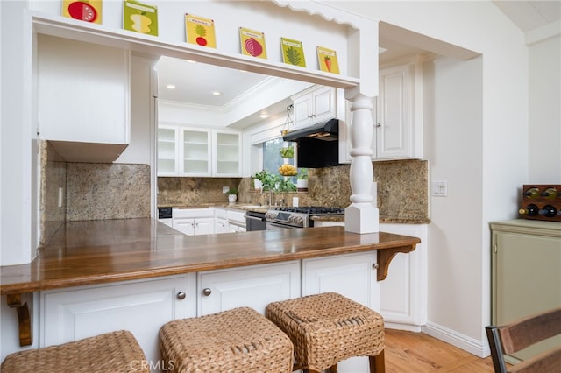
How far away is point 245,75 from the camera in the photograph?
382cm

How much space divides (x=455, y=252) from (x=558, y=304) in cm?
65

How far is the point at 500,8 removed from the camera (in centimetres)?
242

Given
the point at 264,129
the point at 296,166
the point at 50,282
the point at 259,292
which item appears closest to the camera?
the point at 50,282

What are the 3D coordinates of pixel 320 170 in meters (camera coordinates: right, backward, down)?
(0.46, -3.77, -0.19)

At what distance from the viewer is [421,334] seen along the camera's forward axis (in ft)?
8.71

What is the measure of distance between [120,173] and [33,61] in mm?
1528

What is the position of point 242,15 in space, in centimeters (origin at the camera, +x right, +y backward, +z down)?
(-17, -147, -77)

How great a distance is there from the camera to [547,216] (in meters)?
2.26

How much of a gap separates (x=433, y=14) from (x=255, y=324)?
2034 mm

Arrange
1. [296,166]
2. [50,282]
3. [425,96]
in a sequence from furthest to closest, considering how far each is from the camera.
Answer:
[296,166] > [425,96] > [50,282]

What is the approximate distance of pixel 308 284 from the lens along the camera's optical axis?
58.9 inches

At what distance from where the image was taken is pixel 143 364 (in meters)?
0.88

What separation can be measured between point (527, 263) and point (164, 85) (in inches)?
166

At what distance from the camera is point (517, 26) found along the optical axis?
255 cm

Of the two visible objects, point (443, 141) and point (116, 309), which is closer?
point (116, 309)

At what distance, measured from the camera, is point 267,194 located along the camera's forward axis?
191 inches

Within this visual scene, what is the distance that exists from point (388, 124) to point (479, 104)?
0.71 meters

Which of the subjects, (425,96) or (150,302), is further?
(425,96)

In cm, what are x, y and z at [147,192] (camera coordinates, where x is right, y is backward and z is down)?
(-116, -283, 5)

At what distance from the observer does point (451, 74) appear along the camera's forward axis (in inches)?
99.5

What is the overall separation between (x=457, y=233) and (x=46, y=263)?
100 inches

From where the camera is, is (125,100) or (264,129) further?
(264,129)
